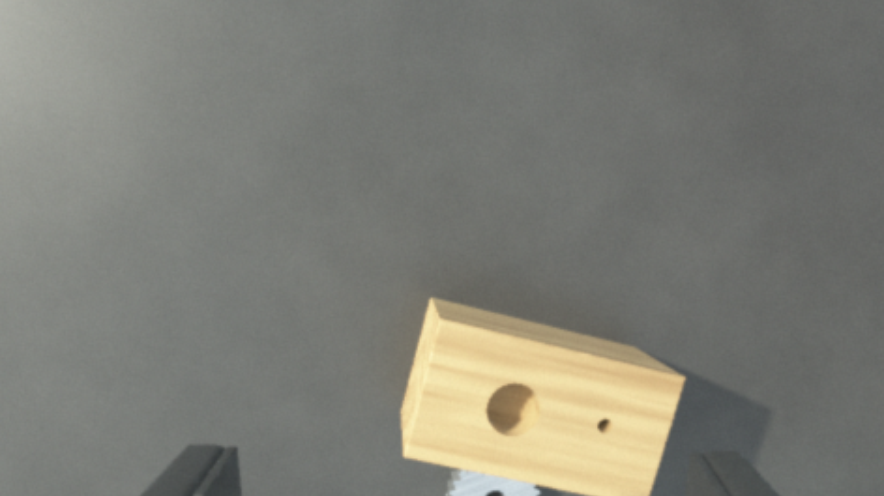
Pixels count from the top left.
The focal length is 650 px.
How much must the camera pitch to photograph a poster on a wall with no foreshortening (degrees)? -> 84 degrees
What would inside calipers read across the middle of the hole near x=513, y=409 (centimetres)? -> 2 cm
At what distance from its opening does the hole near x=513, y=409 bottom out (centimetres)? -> 1 cm
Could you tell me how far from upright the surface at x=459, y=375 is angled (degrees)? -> 90 degrees
